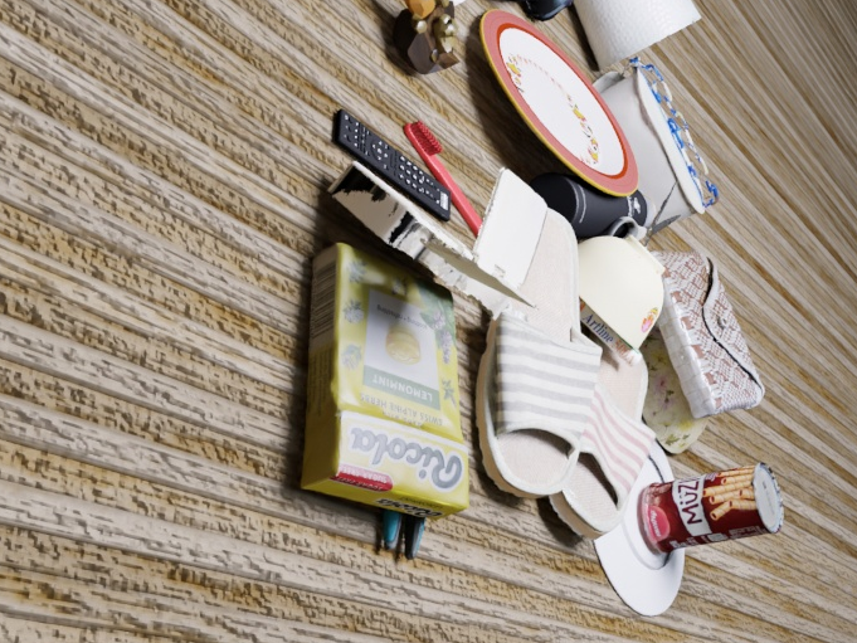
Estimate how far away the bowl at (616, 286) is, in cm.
111.1
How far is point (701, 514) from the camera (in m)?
1.091
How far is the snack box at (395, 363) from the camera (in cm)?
80.5
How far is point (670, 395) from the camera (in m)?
1.232
